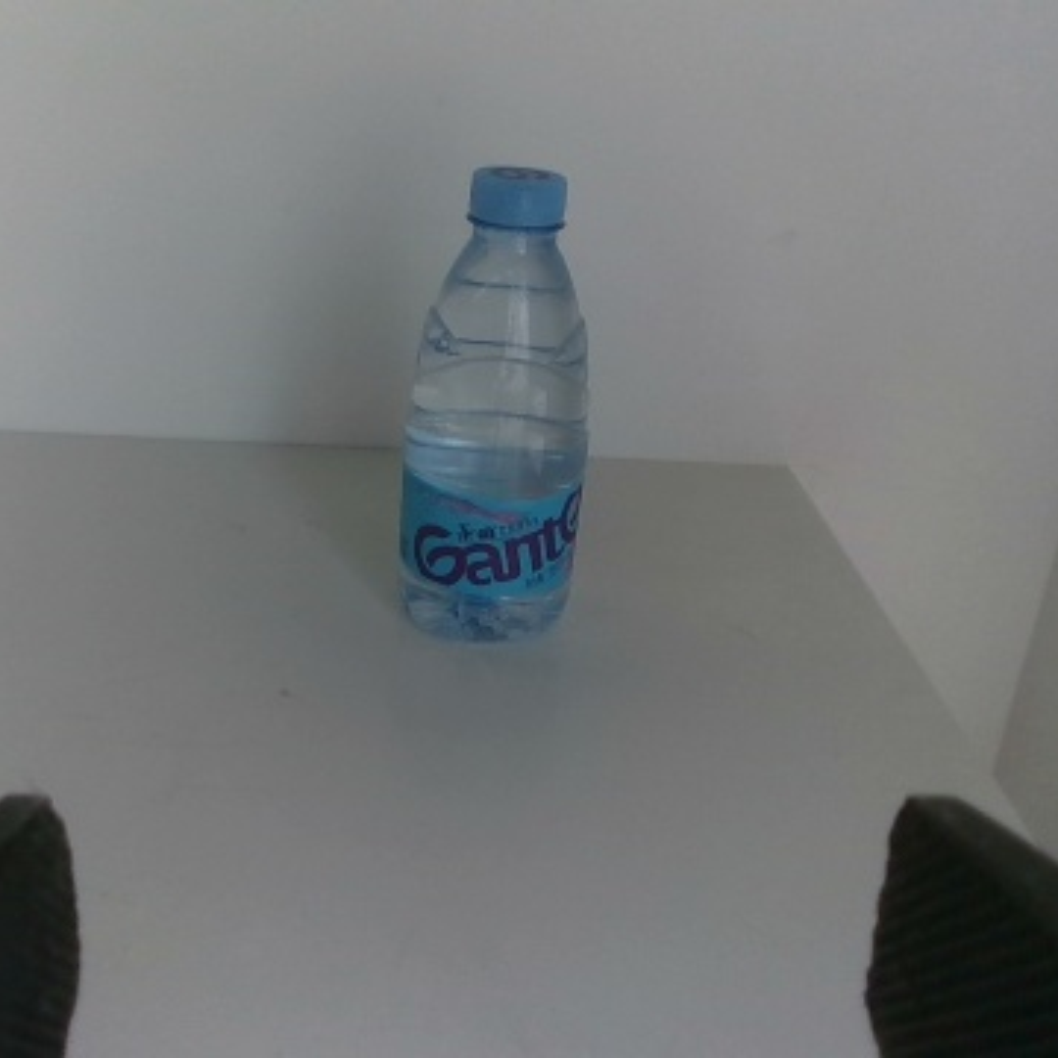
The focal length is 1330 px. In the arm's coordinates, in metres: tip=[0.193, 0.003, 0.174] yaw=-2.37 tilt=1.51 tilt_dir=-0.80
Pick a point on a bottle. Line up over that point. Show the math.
Bottle: at (495, 442)
Going straight down, the gripper lands: below the picture
Offset right in the picture ≈ 0.026 m
Offset up in the picture ≈ 0.350 m
Picture right, in the arm's axes = (cos(yaw), sin(yaw)) = (cos(-2.37), sin(-2.37)) = (-0.717, -0.697)
Picture up, in the arm's axes = (-sin(yaw), cos(yaw)) = (0.697, -0.717)
Move = offset right * picture right + offset up * picture up = 0.026 * (-0.717, -0.697) + 0.350 * (0.697, -0.717) = (0.225, -0.269) m
New position = tip + move = (0.193, 0.003) + (0.225, -0.269) = (0.418, -0.266) m
Length of the move = sqrt(0.225^2 + (-0.269)^2) = 0.351 m
Lined up before the move (within 0.02 m)? 0.351 >= 0.02, so no
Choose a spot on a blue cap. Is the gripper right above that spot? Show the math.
Blue cap: at (515, 192)
Going straight down, the gripper lands: below the picture
Offset right in the picture ≈ 0.026 m
Offset up in the picture ≈ 0.371 m
Picture right, in the arm's axes = (cos(yaw), sin(yaw)) = (cos(-2.37), sin(-2.37)) = (-0.717, -0.697)
Picture up, in the arm's axes = (-sin(yaw), cos(yaw)) = (0.697, -0.717)
Move = offset right * picture right + offset up * picture up = 0.026 * (-0.717, -0.697) + 0.371 * (0.697, -0.717) = (0.240, -0.284) m
New position = tip + move = (0.193, 0.003) + (0.240, -0.284) = (0.433, -0.281) m
Length of the move = sqrt(0.240^2 + (-0.284)^2) = 0.372 m
Lined up (within 0.02 m)? 0.372 >= 0.02, so no
